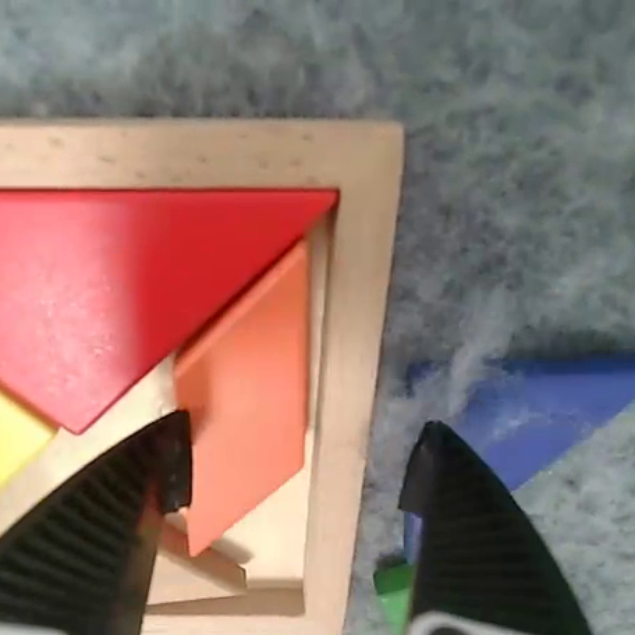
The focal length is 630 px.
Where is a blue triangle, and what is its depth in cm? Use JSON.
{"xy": [527, 414], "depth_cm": 13.1}
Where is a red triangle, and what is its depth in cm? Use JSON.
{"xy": [61, 291], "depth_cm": 11.5}
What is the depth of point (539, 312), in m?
0.13
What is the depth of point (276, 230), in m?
0.11
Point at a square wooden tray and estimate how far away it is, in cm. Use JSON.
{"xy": [350, 156], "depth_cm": 10.4}
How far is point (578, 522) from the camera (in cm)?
15.4
